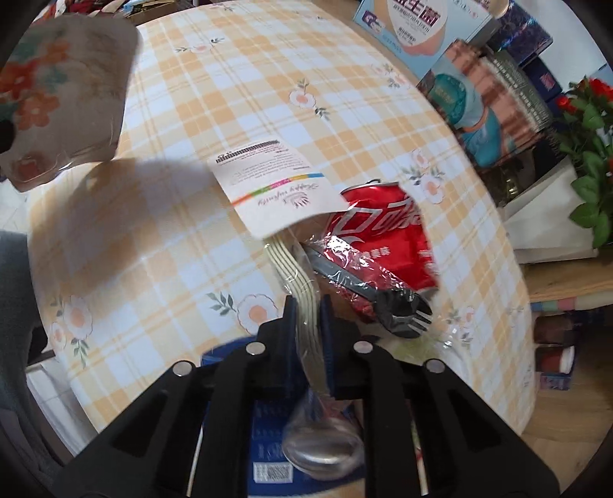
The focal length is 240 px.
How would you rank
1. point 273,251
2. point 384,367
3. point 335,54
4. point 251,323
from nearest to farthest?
point 384,367, point 273,251, point 251,323, point 335,54

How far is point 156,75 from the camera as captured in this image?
18.4cm

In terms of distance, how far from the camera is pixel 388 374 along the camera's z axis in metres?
0.064

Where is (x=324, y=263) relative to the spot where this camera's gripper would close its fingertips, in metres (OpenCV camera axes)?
(0.010, -0.025, 0.019)

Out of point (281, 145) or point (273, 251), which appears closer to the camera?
point (273, 251)

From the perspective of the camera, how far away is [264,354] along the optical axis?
0.076m

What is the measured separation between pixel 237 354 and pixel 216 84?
0.261 m

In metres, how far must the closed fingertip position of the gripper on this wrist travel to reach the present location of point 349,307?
0.029

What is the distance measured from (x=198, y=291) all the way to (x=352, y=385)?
0.136 meters

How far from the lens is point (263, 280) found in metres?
0.176

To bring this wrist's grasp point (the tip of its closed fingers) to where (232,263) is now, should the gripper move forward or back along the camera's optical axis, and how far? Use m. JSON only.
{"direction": "forward", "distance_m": 0.043}

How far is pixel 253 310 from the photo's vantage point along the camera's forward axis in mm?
170

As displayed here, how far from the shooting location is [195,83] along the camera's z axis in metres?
0.195

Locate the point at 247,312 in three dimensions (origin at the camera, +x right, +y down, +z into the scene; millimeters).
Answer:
(-44, 50, 168)

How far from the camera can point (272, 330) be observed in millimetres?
93

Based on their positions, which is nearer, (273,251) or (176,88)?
(273,251)

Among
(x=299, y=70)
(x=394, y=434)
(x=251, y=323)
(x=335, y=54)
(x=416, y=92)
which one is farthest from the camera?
(x=416, y=92)

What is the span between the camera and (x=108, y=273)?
141 millimetres

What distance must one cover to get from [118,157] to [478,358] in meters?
0.471

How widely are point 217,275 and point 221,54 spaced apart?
0.892ft

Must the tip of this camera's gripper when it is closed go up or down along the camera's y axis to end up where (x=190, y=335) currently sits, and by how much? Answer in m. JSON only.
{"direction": "down", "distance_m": 0.031}

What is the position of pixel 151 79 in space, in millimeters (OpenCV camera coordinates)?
(-185, -199, 182)

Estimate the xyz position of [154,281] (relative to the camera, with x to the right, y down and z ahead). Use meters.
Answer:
(-0.117, 0.028, 0.153)

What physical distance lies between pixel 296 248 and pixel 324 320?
0.177 feet

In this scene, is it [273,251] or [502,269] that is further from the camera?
[502,269]

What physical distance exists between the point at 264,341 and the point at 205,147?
6.93 inches

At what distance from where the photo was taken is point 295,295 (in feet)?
0.403
